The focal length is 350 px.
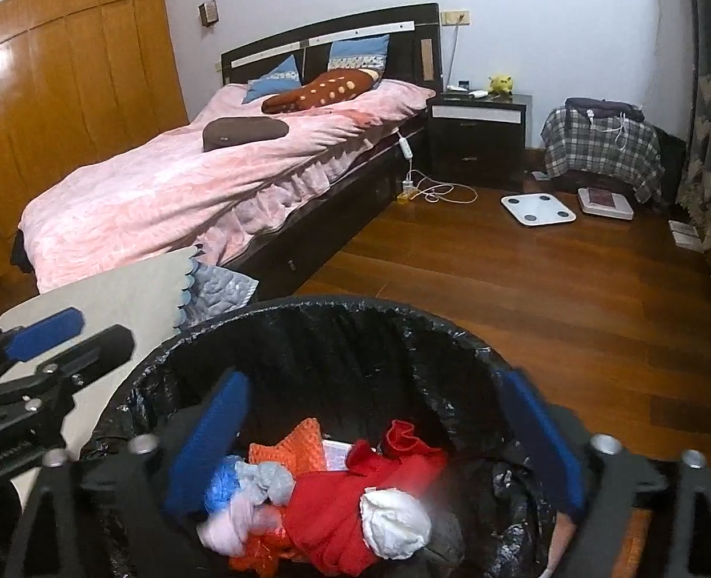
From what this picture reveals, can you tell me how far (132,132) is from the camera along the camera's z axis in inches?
105.49

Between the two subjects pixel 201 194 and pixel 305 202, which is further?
pixel 305 202

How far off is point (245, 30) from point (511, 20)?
2.06m

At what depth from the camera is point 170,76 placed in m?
2.78

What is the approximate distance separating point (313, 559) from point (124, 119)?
12.129ft

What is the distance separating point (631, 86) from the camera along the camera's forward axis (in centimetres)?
115.5

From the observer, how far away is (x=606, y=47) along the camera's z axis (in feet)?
3.67

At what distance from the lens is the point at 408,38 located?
1634mm

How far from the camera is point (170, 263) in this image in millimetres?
500

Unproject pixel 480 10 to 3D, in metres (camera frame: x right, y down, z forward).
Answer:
(0.663, -1.530, 1.377)

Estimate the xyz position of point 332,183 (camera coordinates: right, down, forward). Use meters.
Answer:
(-0.092, -0.401, 1.292)

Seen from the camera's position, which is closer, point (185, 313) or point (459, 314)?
point (185, 313)

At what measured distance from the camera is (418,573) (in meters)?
0.19

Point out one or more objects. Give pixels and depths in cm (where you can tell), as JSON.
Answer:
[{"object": "bin", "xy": [318, 318], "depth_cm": 34.6}, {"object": "bed", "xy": [175, 192], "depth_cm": 82.3}, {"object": "pale pink rolled cloth", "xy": [229, 526]}]

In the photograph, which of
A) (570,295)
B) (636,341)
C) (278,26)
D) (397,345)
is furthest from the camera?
(278,26)

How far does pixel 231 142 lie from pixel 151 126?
2.69 metres

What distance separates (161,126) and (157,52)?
82.4 centimetres

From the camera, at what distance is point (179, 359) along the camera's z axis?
0.30 m
